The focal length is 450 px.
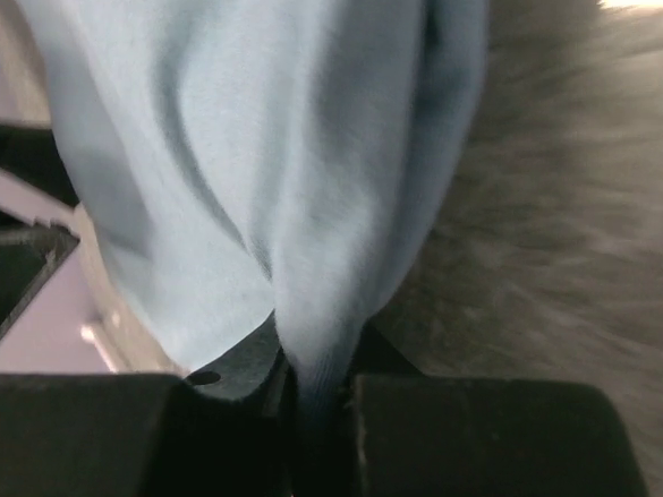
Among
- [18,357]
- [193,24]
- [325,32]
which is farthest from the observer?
[18,357]

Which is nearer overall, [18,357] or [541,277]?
[541,277]

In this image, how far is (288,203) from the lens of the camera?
0.104 metres

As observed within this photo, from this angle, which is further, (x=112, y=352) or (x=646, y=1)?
(x=112, y=352)

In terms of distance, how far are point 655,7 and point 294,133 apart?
2.68 inches

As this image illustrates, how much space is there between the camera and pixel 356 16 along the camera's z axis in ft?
0.267

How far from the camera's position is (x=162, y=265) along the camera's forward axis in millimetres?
234

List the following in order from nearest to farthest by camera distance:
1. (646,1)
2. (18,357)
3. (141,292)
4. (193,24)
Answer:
(646,1) < (193,24) < (141,292) < (18,357)

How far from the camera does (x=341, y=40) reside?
84 mm

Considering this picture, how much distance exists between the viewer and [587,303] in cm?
8.8

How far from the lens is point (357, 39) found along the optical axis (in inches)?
3.28

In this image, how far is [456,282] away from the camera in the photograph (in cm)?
11.3

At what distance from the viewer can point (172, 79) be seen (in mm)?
144

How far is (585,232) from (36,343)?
87.7cm

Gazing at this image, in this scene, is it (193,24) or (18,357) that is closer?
(193,24)

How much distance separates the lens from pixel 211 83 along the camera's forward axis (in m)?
0.127

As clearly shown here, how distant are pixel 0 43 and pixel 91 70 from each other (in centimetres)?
40.0

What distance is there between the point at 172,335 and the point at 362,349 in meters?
0.185

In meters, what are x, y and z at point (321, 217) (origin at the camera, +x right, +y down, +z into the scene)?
(-0.002, -0.007, 0.098)

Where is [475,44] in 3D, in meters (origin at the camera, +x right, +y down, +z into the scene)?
(0.027, -0.038, 0.082)

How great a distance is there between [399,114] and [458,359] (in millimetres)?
71

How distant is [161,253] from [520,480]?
8.88 inches

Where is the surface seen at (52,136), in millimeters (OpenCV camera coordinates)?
(-162, -65, 258)
